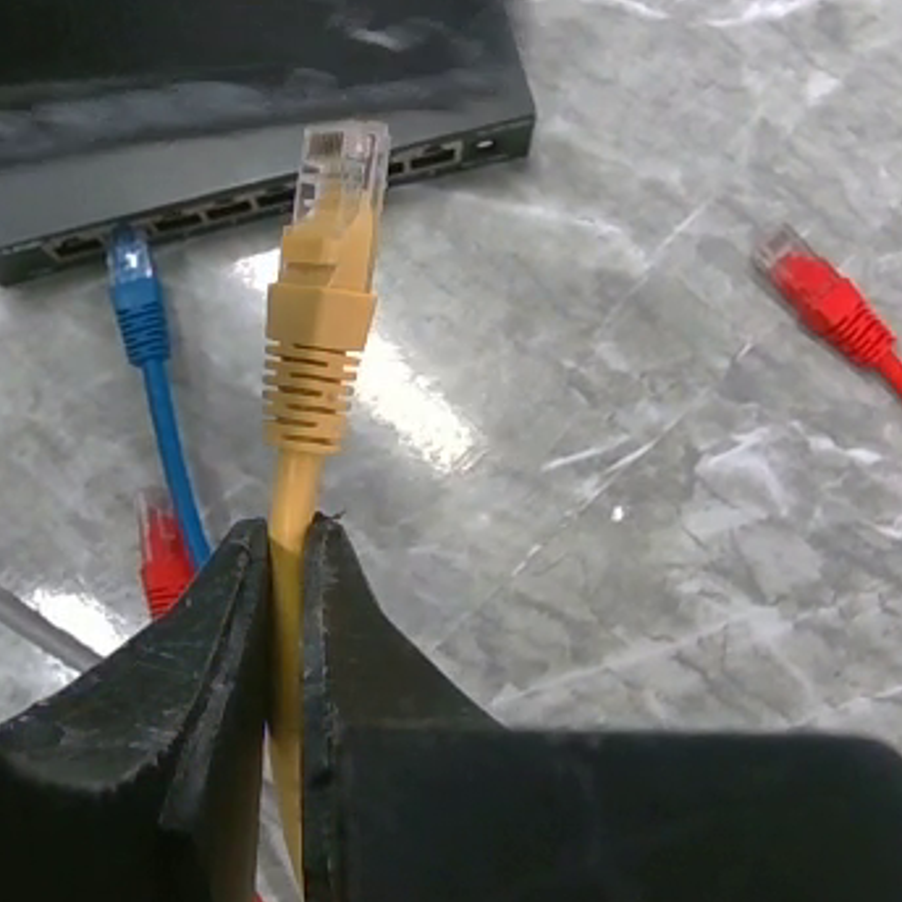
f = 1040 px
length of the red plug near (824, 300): 0.045 m
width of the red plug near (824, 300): 0.016 m
